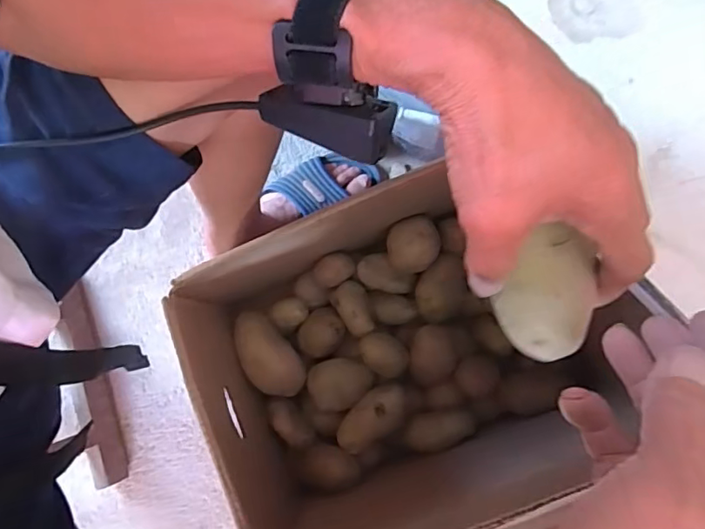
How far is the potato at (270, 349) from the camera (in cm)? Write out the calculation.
Edge pixels: (234, 321), (297, 394)
True size ≈ 11.5 cm
Size in the image = √((297 − 234)² + (394 − 321)²) = 96 px
Focal length ≈ 540 px
Depth = focal length × true size ÷ size in the image = 540 × 11.5 ÷ 96 = 64.7 cm
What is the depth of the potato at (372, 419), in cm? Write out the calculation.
Edge pixels: (338, 445), (406, 391)
True size ≈ 10.0 cm
Size in the image = √((406 − 338)² + (445 − 391)²) = 87 px
Depth = focal length × true size ÷ size in the image = 540 × 10.0 ÷ 87 = 62.1 cm
